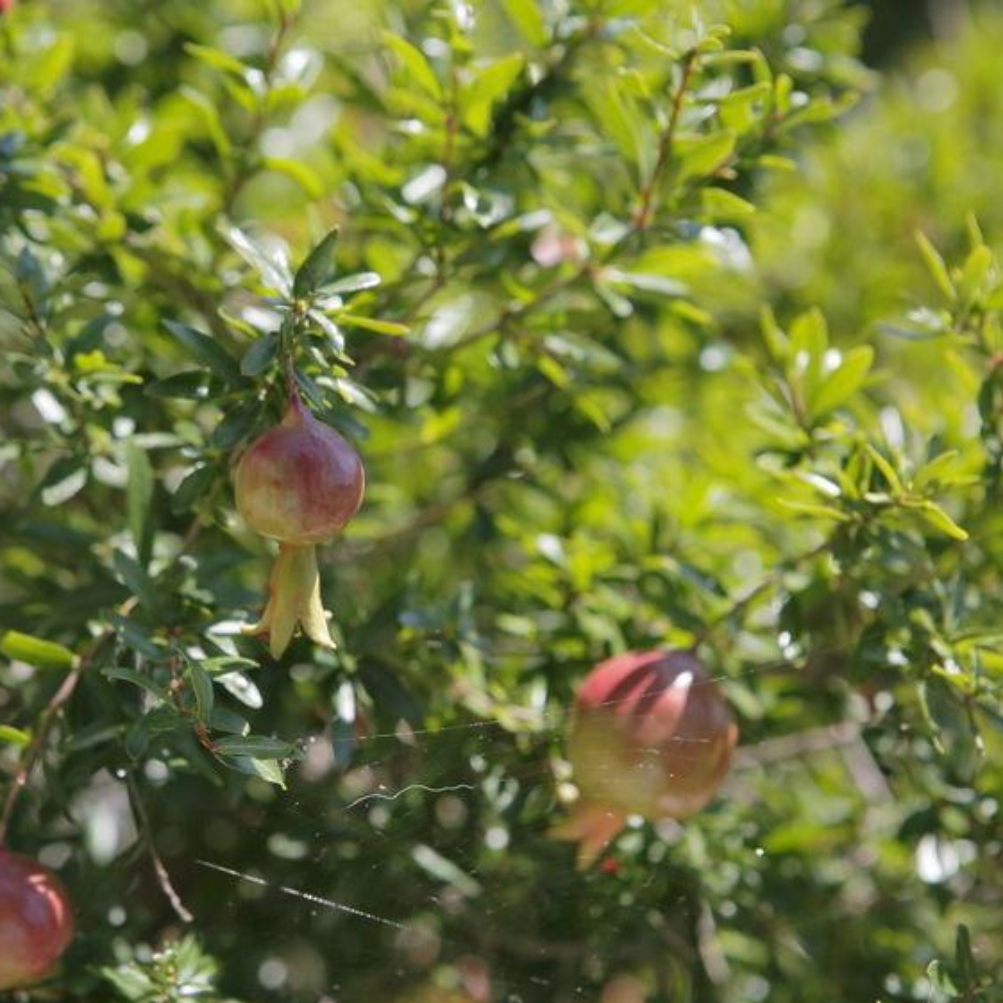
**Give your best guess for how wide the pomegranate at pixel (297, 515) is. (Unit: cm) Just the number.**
3.1

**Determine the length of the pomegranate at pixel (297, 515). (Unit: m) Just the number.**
0.072

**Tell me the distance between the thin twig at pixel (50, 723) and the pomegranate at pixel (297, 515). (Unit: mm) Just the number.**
129

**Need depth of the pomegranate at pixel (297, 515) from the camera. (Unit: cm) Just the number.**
67.3

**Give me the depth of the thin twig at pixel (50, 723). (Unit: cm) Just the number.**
75.5

